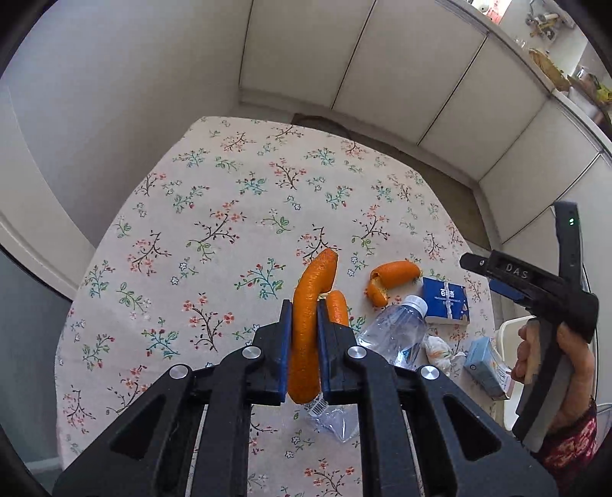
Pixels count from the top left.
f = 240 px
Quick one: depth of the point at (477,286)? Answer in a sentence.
Its depth is about 330mm.

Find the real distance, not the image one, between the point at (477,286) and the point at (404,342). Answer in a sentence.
They're about 238mm apart.

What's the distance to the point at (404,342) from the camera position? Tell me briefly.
Around 207mm.

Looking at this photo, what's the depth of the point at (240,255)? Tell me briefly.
Approximately 254mm.

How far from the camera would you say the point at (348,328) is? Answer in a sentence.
That's 95mm.

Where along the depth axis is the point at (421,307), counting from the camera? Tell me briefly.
234mm.

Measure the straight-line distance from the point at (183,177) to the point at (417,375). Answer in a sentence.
My estimate is 331mm.

